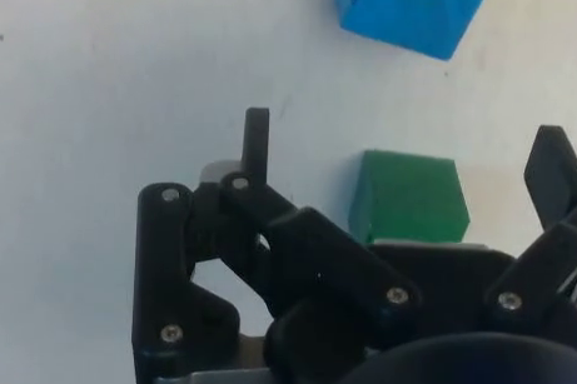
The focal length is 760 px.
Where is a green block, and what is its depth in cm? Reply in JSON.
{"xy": [408, 197], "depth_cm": 38.1}
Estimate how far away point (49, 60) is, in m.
0.367
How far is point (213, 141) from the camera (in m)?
0.399
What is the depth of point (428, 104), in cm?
38.5
